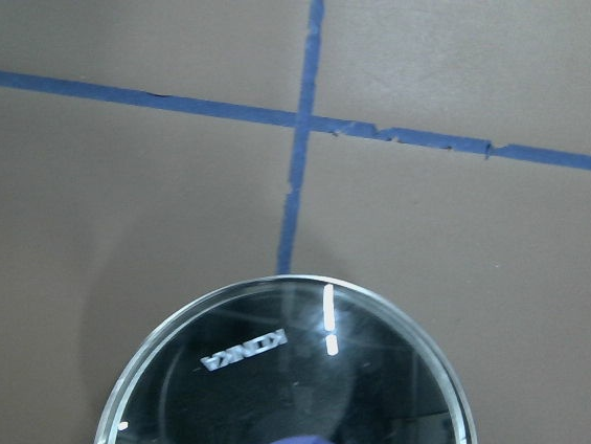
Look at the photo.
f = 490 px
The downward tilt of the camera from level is 82°.
